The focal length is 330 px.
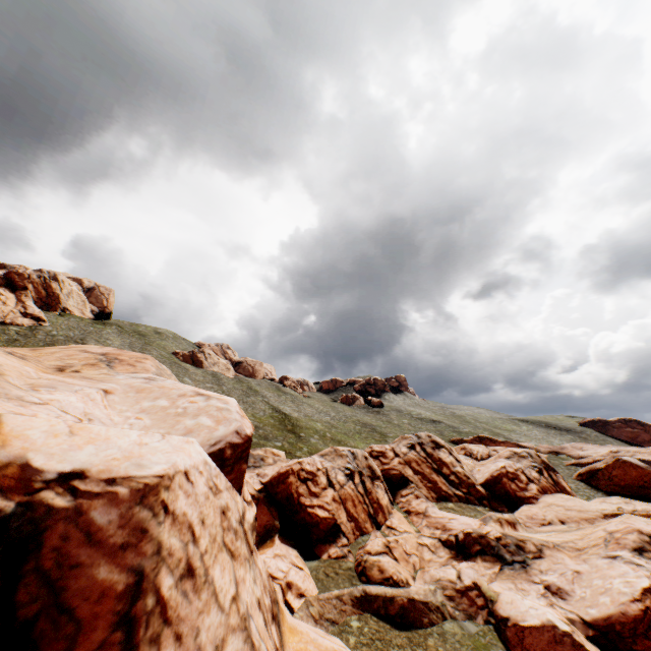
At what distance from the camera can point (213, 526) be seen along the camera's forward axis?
876 centimetres

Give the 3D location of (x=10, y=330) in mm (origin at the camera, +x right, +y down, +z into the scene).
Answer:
(-63653, 925, 65812)

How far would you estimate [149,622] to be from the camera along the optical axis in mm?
6305

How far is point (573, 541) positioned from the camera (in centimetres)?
2911

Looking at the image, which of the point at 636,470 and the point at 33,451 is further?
the point at 636,470

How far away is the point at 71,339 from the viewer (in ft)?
233

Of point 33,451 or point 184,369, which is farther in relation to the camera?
point 184,369

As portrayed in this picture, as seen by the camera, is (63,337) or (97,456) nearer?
(97,456)

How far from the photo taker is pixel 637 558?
23766mm

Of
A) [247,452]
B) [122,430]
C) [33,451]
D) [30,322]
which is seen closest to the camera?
[33,451]

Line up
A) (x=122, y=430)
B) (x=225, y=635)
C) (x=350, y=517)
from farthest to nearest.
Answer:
(x=350, y=517), (x=122, y=430), (x=225, y=635)

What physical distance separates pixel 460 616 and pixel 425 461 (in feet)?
75.9

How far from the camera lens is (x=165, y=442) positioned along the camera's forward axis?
9.38m

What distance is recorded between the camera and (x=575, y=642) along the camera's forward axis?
63.6 ft

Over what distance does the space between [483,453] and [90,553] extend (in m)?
65.0

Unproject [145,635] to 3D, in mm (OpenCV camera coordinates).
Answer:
(-3413, 5888, 6188)

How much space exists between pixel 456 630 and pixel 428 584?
11.7ft

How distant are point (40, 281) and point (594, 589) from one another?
350 ft

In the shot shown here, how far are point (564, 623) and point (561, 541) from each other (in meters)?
10.8

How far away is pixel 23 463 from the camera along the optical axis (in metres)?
6.78

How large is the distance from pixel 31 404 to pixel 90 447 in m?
5.05

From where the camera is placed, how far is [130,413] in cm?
1444

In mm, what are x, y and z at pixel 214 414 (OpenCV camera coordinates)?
(-5280, 4219, 15430)
